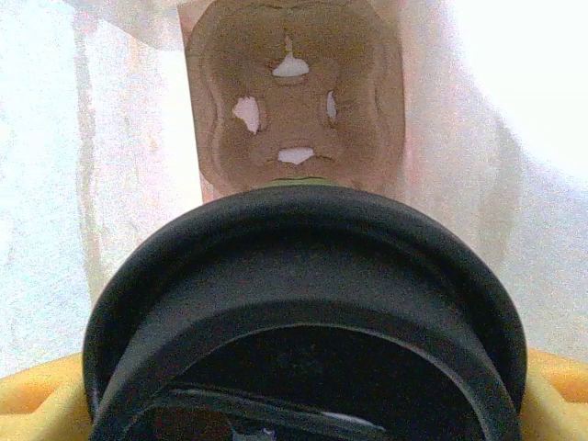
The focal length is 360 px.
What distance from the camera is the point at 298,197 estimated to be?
0.063m

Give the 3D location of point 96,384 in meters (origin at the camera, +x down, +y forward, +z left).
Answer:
(0.034, 0.074, 0.042)

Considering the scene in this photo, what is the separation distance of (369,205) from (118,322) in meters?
0.053

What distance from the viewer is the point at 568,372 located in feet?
0.234

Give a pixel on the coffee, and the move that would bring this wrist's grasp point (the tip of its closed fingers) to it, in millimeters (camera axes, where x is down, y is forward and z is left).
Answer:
(302,303), offset (-23, -40, 0)

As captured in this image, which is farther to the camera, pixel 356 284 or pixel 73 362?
pixel 73 362

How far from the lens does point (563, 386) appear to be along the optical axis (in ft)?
0.229

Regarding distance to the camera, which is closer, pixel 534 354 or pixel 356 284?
pixel 356 284

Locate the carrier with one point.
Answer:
(294, 110)

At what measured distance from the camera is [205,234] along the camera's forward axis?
6.4 cm

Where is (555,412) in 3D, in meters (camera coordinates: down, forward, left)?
(0.033, 0.061, -0.045)

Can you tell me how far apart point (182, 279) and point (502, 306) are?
6.1cm

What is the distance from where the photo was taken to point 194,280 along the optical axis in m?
0.062

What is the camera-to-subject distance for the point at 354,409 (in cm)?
6.9

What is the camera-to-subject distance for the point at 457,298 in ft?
0.229

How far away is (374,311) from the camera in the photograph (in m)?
0.053

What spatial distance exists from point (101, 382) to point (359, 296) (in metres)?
0.060
